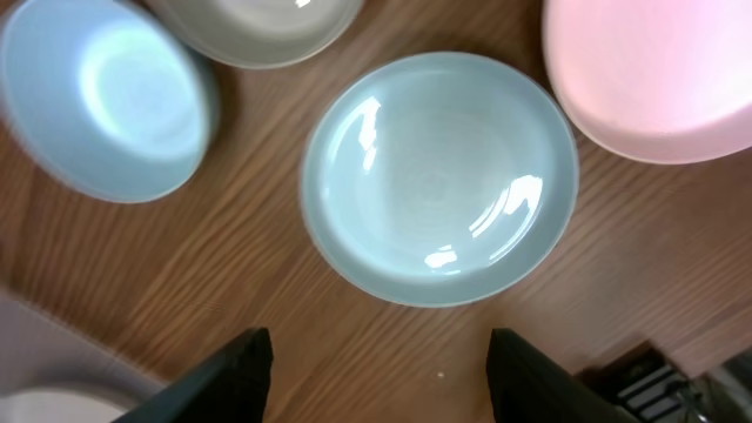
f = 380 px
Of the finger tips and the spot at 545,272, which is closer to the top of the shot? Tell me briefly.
The spot at 545,272 is closer to the top edge than the finger tips.
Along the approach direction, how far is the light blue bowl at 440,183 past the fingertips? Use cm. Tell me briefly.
18.7 centimeters from the fingertips.
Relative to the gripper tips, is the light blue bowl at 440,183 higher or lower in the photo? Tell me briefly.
The light blue bowl at 440,183 is higher in the photo.
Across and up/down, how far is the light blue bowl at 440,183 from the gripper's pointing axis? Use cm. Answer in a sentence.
Aligning the claw with the light blue bowl at 440,183 in the end effector's frame takes 4.7 centimeters right and 2.6 centimeters down.
